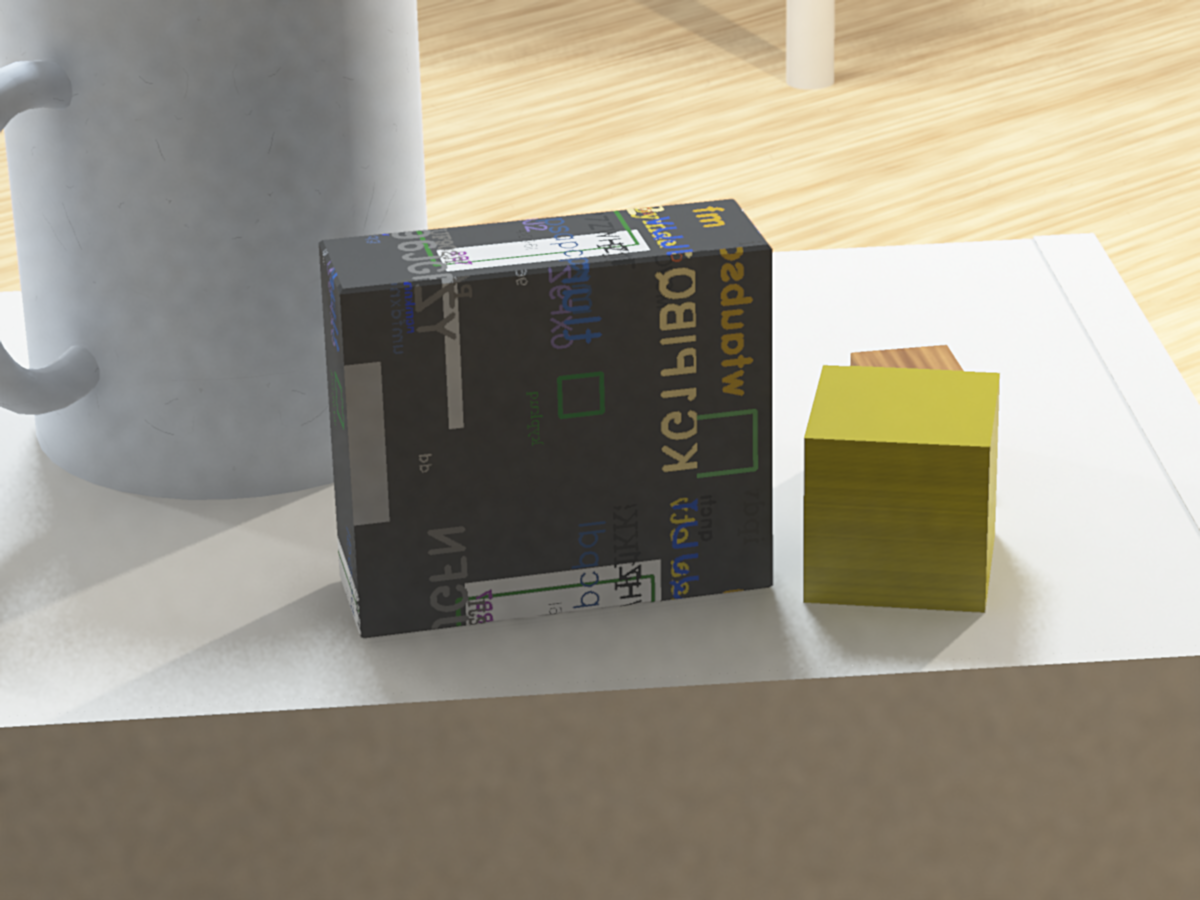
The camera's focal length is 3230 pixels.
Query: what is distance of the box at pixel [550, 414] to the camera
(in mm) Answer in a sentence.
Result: It's 632 mm away.
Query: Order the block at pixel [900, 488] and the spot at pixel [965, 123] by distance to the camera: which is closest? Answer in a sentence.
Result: The block at pixel [900, 488] is nearer.
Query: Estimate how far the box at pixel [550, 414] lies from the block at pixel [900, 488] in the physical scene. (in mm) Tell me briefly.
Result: Looks like 71 mm.
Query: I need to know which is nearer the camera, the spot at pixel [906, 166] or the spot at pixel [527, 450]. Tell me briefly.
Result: The spot at pixel [527, 450].
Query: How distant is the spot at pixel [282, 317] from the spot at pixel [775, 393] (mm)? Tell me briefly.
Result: Straight line: 125 mm.
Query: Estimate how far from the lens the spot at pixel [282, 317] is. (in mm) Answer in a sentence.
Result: I'd estimate 690 mm.
